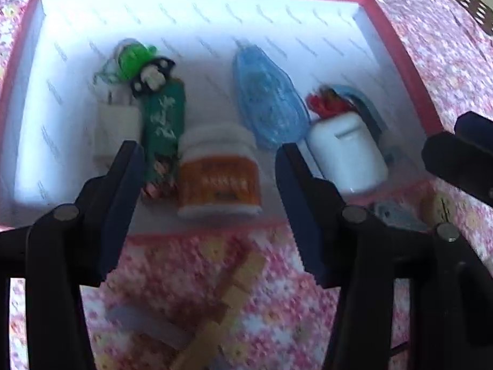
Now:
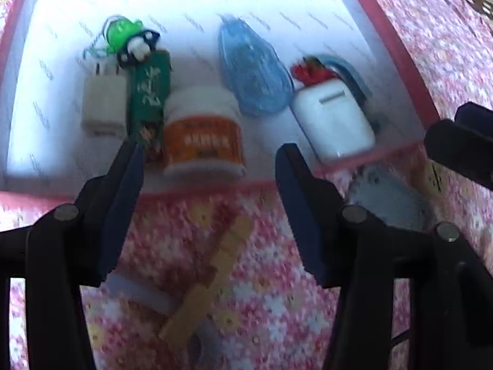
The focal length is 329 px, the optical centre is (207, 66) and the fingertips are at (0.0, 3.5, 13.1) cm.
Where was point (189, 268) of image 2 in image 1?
[201, 302]
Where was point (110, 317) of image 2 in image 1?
[120, 348]
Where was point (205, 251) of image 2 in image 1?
[216, 285]
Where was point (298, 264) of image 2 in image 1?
[307, 297]
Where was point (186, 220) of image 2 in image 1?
[199, 255]
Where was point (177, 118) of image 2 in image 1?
[194, 157]
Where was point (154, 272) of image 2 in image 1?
[165, 305]
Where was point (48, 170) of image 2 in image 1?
[56, 198]
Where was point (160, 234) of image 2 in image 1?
[172, 268]
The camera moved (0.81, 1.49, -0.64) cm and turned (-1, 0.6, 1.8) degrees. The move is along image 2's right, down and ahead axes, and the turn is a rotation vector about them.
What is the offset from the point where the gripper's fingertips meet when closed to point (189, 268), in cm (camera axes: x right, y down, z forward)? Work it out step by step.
Same point in image 1: (201, 302)
Lens distortion: too large to triangulate
Estimated depth ≈ 14.4 cm
Right of the camera ≈ -0.9 cm
Down from the camera ≈ 10.2 cm
From the fingertips = (right, down, depth) − fingertips = (-0.9, 10.2, 14.4) − (0.0, 3.5, 13.1) = (-0.9, 6.7, 1.3) cm
Would closing now pinch that exact spot? no
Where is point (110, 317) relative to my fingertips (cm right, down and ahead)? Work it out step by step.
Same point in image 1: (120, 348)
Lens distortion: too large to triangulate
Estimated depth ≈ 12.2 cm
Right of the camera ≈ -4.8 cm
Down from the camera ≈ 12.4 cm
From the fingertips = (right, down, depth) − fingertips = (-4.8, 12.4, 12.2) − (0.0, 3.5, 13.1) = (-4.8, 8.9, -0.9) cm
Would closing now pinch that exact spot? no
